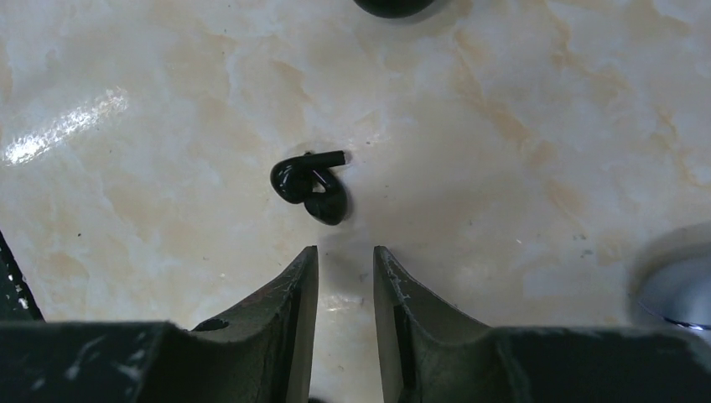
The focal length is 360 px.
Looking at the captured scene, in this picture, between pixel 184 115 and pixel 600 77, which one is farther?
pixel 184 115

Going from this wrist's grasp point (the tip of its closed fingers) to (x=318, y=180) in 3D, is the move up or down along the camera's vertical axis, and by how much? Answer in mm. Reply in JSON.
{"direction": "up", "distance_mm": 30}

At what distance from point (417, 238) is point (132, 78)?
0.473 ft

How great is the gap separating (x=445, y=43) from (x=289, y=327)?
0.375ft

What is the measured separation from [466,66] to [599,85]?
0.154ft

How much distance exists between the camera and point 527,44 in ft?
0.43

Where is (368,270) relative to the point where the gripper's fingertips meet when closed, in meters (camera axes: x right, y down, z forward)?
(0.009, 0.008, 0.008)

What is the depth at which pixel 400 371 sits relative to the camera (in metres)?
0.07

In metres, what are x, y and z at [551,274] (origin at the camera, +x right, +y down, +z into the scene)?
(0.078, 0.028, 0.143)

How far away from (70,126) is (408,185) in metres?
0.16

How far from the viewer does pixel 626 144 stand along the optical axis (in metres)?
0.13

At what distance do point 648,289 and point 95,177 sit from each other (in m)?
0.24

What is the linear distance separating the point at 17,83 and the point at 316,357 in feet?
0.63

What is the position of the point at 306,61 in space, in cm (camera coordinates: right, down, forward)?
(-2.0, -5.7, 14.5)

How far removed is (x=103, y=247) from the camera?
18.0cm

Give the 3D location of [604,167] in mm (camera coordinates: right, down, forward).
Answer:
(92, -14, 133)

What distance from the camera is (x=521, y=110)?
0.13 m

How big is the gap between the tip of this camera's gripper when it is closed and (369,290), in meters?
0.02

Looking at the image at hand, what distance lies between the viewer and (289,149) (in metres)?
0.15

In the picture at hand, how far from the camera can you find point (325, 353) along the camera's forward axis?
16.8cm

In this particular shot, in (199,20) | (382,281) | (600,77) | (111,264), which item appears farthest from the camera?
(111,264)

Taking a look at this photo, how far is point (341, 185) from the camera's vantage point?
0.497ft

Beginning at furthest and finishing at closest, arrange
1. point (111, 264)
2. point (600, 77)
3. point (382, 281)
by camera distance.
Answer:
1. point (111, 264)
2. point (600, 77)
3. point (382, 281)

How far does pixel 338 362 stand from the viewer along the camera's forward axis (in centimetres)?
16.7

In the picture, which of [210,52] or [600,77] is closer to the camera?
[600,77]

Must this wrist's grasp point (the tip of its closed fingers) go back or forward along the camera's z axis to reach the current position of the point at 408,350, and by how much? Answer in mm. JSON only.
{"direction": "back", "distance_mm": 91}

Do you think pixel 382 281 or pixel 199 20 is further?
pixel 199 20
